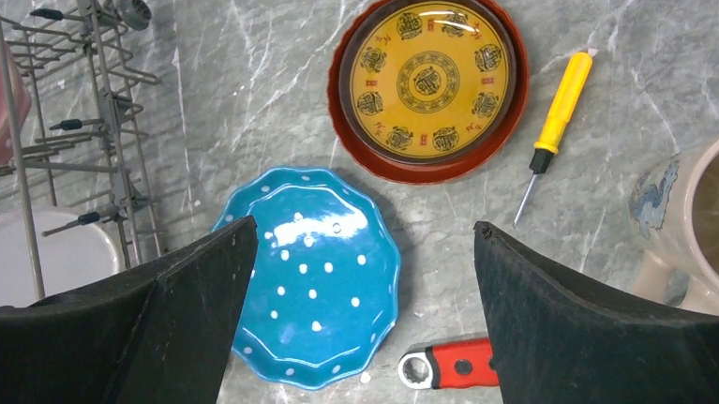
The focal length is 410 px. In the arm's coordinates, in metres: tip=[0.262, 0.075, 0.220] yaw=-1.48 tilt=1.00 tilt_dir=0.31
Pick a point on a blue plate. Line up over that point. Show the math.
Blue plate: at (319, 315)
Spot straight below the gripper: (452, 220)
Error right in the picture ≈ -0.120 m
Error up in the picture ≈ -0.086 m
Picture right, in the arm's axes = (cos(yaw), sin(yaw)) = (cos(-1.48), sin(-1.48)) = (0.091, -0.996)
Picture up, in the arm's axes = (-sin(yaw), cos(yaw)) = (0.996, 0.091)
Move = error right × picture right + error up × picture up = -0.120 × (0.091, -0.996) + (-0.086) × (0.996, 0.091) = (-0.097, 0.112) m
Target = tip + move = (0.262, 0.075) + (-0.097, 0.112) = (0.165, 0.187) m
Length of the move = √((-0.097)² + 0.112²) = 0.148 m
Lined up already (within 0.02 m)? 0.148 ≥ 0.02, so no
